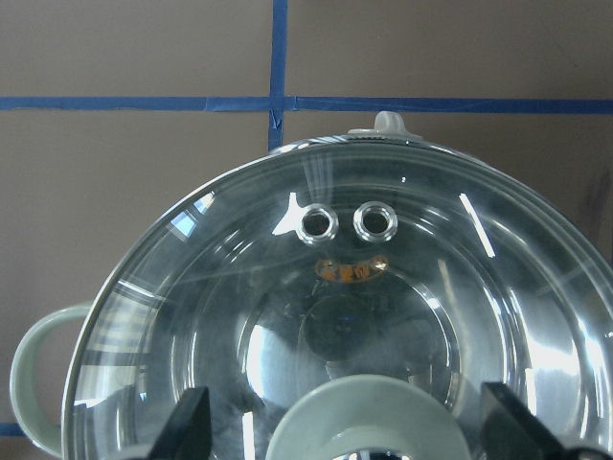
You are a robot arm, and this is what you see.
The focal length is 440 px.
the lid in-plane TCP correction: 1 cm right, then 3 cm up.
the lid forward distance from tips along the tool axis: 11 cm.
